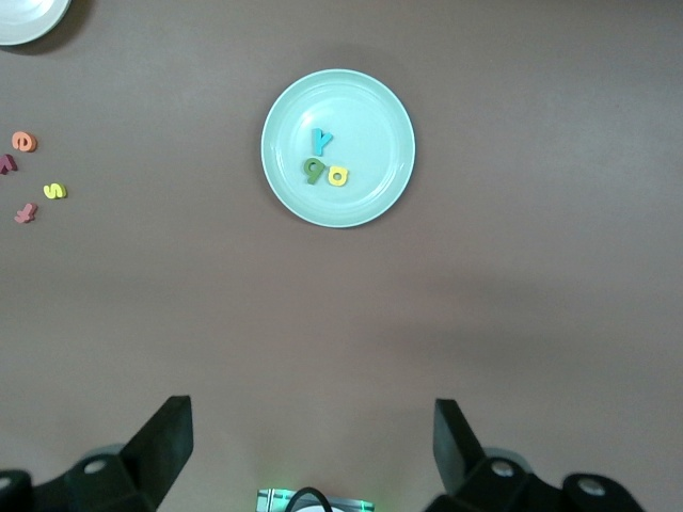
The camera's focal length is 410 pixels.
> The green plate at pixel (363,107) is how far from the camera?
Approximately 53.7 cm.
> Can you estimate how far pixel (260,384) is from the green plate at pixel (363,107)?
Approximately 43.3 cm.
> Tell me the distance between the camera and pixel (443,61).
Approximately 53.0 cm.
> From the camera's point of view, is pixel (260,384) or pixel (167,475) farther away?
Pixel (260,384).
> Estimate, in the real 3D scene, the distance from pixel (339,337) to pixel (443,61).
Approximately 40.6 cm.
